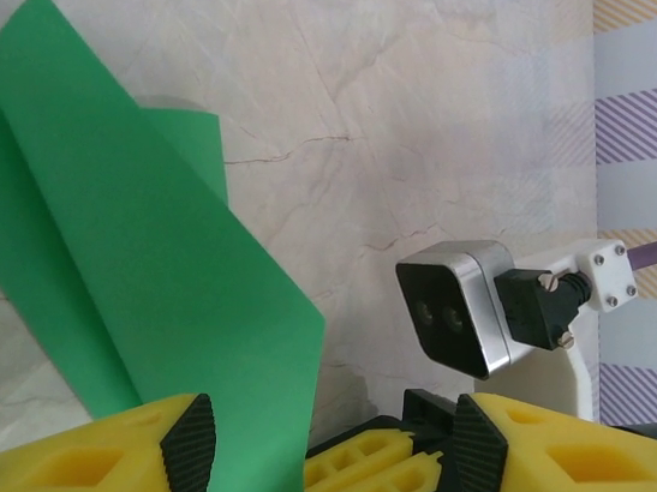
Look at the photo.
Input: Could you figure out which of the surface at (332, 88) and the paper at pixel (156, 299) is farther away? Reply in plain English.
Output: For the surface at (332, 88) versus the paper at pixel (156, 299), the deeper object is the surface at (332, 88).
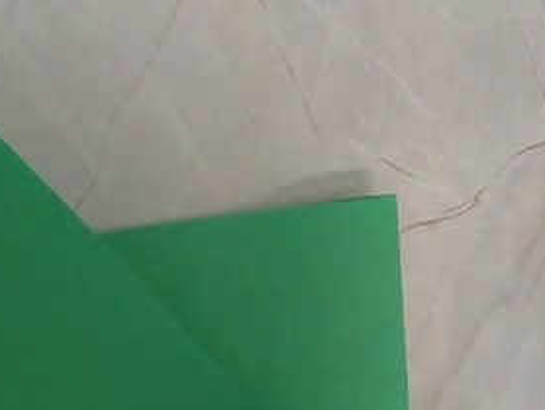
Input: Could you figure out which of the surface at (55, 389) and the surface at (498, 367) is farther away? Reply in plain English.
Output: For the surface at (55, 389) versus the surface at (498, 367), the deeper object is the surface at (498, 367).
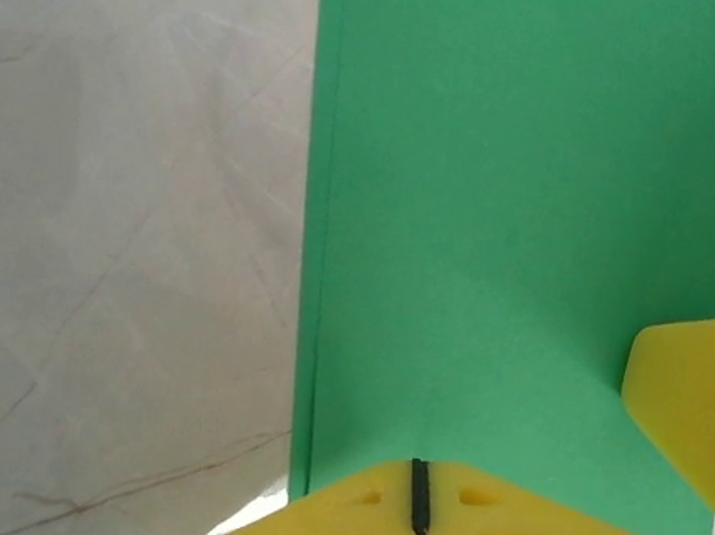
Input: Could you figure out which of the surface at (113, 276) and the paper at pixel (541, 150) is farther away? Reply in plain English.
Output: For the surface at (113, 276) versus the paper at pixel (541, 150), the deeper object is the paper at pixel (541, 150).
